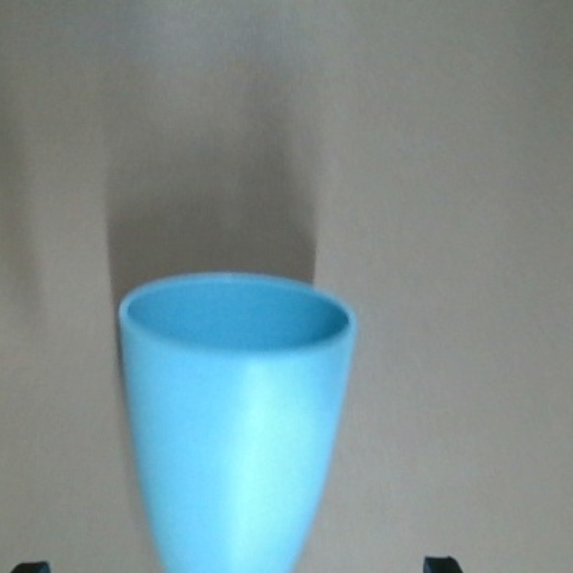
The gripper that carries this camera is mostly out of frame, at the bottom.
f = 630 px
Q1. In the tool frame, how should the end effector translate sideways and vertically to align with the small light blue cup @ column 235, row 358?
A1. left by 0.3 cm, then up by 5.1 cm

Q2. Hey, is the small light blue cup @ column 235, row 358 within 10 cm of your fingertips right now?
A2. yes

